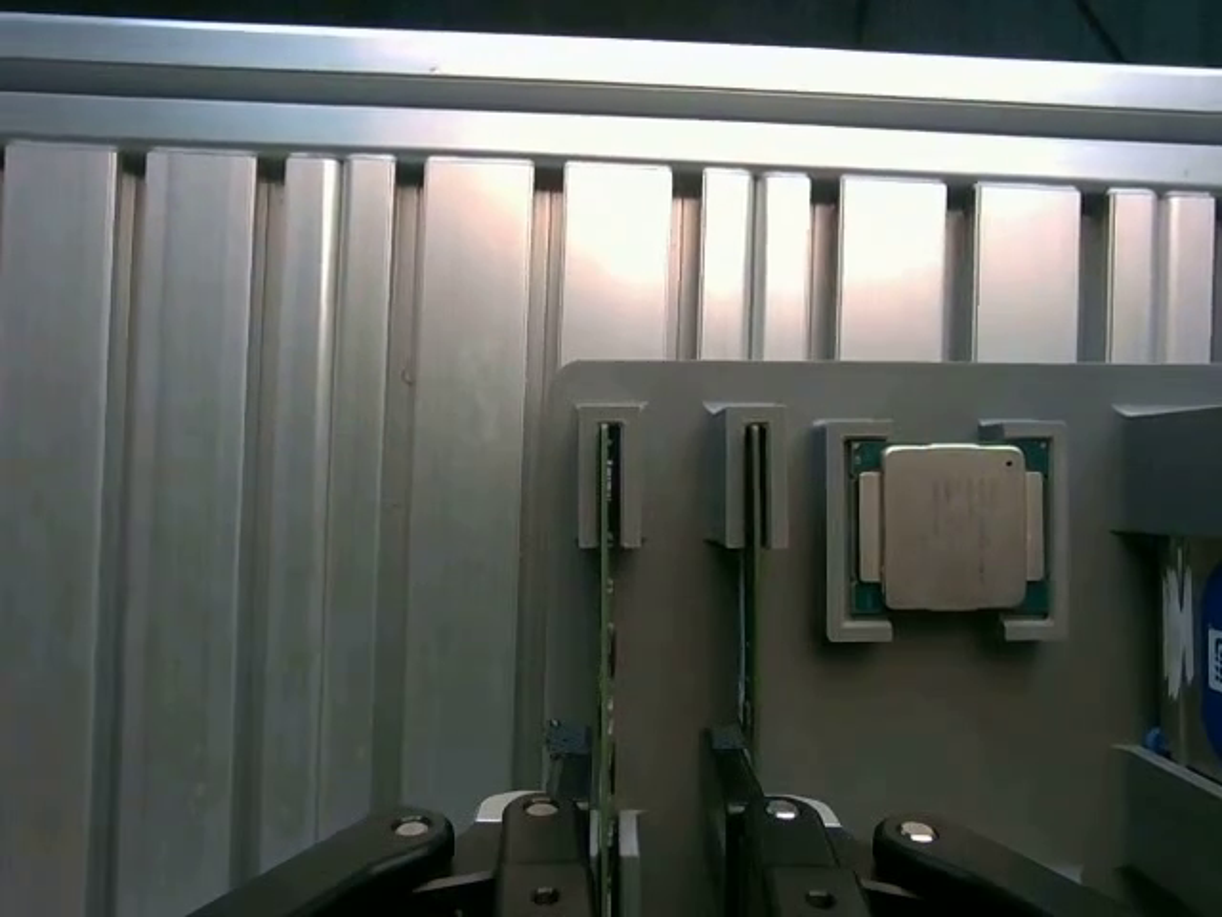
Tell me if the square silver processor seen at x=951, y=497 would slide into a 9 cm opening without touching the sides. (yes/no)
yes

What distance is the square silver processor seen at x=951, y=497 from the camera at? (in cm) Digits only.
19

